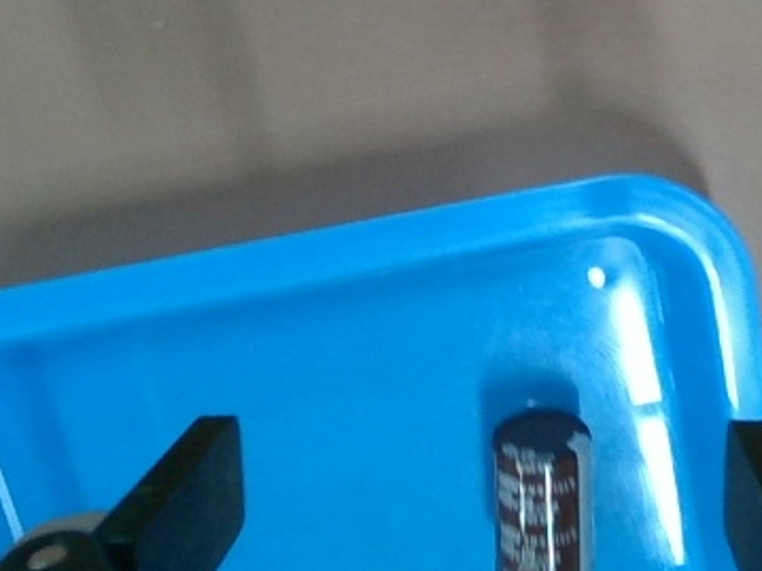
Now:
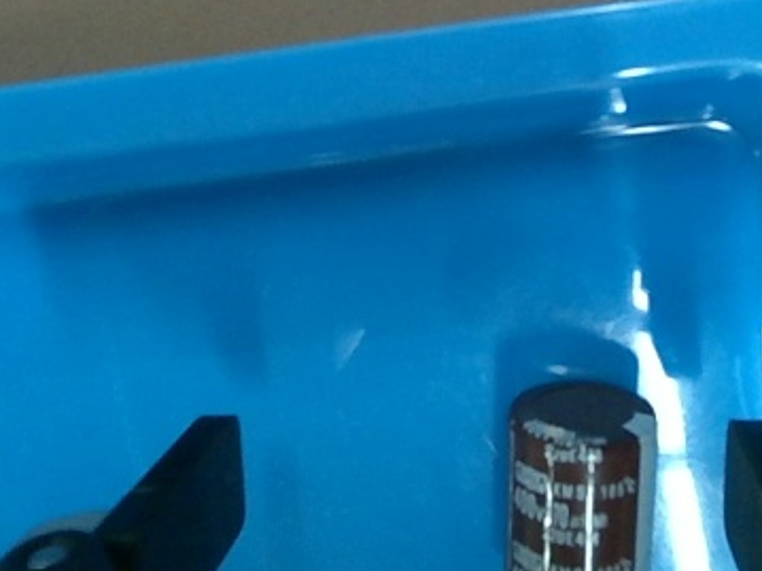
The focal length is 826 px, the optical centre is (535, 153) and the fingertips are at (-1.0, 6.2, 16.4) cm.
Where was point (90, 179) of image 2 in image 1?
[173, 314]
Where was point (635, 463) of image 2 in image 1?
[575, 469]
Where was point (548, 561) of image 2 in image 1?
[523, 533]
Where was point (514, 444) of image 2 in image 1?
[496, 459]
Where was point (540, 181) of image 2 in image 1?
[502, 281]
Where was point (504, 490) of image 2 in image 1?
[491, 485]
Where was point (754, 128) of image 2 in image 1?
[646, 243]
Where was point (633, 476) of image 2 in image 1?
[574, 477]
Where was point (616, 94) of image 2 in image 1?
[547, 237]
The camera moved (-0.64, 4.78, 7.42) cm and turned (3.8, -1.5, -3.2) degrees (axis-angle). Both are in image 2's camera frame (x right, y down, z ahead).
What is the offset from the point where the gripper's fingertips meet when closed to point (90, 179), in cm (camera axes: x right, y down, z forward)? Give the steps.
Match in image 1: (173, 314)
Lens distortion: small
Without the rotation = (173, 314) rotated by (-3.8, 1.5, 3.2) degrees = (184, 349)
Disparity in y = 349 - 179 = 170 px
Pixels from centre = 349 - 153 = 196 px
Depth = (focal length * move down - pixels from centre * move ahead) / disparity = (826 * 4.78 - 196 * 7.42) / 170 = (3948.28 - 1454.32) / 170 = 2493.96 / 170 = 14.7 cm
Right of the camera = (x - centre x) * depth / focal length = (90 - 535) * 14.7 / 826 = -7.9 cm
Down from the camera = (y - centre y) * depth / focal length = (179 - 153) * 14.7 / 826 = 0.5 cm
Offset = (right, down, depth) - fingertips = (-7.9, 0.5, 14.7) - (-1.0, 6.2, 16.4) = (-6.9, -5.7, -1.7) cm
Would closing now pinch that exact spot? no
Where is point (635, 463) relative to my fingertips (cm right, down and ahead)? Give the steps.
Match in image 1: (575, 469)
Lens distortion: small
Without the rotation = (575, 469) rotated by (-3.8, 1.5, 3.2) degrees = (578, 536)
Disparity in y = 536 - 463 = 73 px
Pixels from centre = 536 - 153 = 383 px
Depth = (focal length * move down - pixels from centre * move ahead) / disparity = (826 * 4.78 - 383 * 7.42) / 73 = (3948.28 - 2841.86) / 73 = 1106.42 / 73 = 15.2 cm
Right of the camera = (x - centre x) * depth / focal length = (635 - 535) * 15.2 / 826 = 1.8 cm
Down from the camera = (y - centre y) * depth / focal length = (463 - 153) * 15.2 / 826 = 5.7 cm
Offset = (right, down, depth) - fingertips = (1.8, 5.7, 15.2) - (-1.0, 6.2, 16.4) = (2.8, -0.5, -1.2) cm
Would closing now pinch that exact spot? maybe
